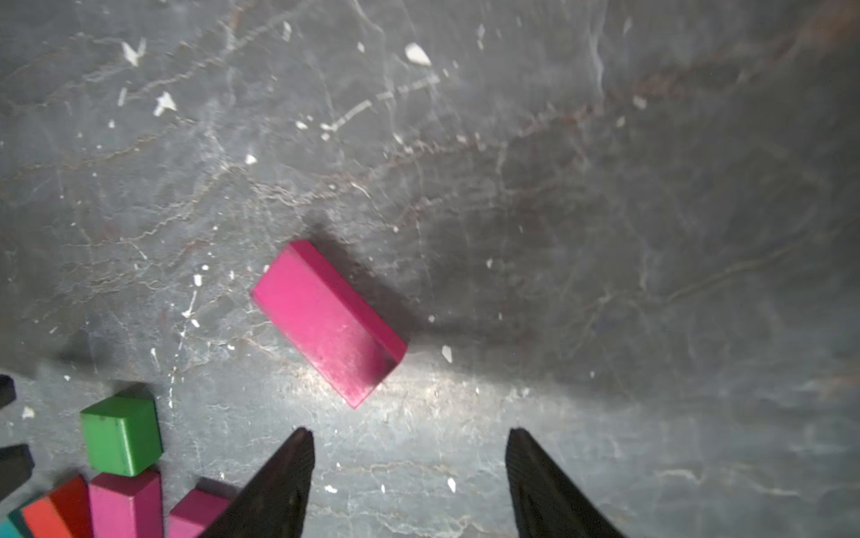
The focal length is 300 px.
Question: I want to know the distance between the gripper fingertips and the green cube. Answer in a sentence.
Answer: Distance from the claw tips to the green cube is estimated at 15.4 cm.

